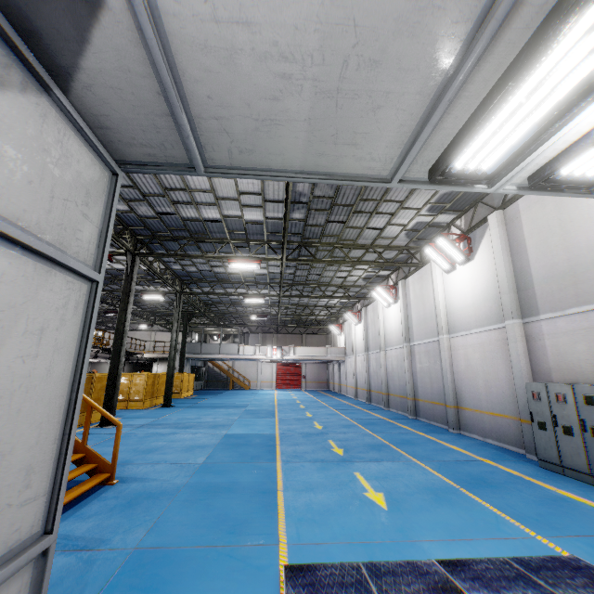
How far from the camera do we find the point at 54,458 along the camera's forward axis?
2.10 metres

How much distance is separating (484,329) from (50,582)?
12.8m

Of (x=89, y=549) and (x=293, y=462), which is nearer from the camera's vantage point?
(x=89, y=549)

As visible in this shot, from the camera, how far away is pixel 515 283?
32.1 ft

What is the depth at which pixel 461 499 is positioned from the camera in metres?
5.86

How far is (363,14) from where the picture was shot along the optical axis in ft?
5.24

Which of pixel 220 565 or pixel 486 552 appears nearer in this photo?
pixel 220 565

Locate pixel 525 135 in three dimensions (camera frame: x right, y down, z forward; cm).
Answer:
(176, -125, 229)

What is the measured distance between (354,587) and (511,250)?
1055 cm

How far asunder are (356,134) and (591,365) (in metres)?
8.98

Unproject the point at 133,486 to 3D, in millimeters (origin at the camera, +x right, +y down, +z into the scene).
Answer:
(-3482, 4034, 6312)

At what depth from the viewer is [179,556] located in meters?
3.96

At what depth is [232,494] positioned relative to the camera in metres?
5.99

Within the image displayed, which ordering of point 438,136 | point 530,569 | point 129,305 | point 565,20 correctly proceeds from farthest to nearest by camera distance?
point 129,305 → point 530,569 → point 438,136 → point 565,20

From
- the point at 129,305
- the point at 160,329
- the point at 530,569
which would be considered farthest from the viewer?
the point at 160,329

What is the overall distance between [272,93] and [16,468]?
2.89m

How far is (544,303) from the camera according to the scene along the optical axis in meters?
8.73

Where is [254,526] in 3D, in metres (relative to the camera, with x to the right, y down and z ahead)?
(-0.67, 3.67, 4.74)

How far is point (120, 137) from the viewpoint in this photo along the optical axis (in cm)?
246

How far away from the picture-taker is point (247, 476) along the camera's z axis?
23.0 ft

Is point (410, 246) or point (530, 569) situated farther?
point (410, 246)

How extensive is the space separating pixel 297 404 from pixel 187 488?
1769 cm

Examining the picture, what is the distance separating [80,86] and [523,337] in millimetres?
11624
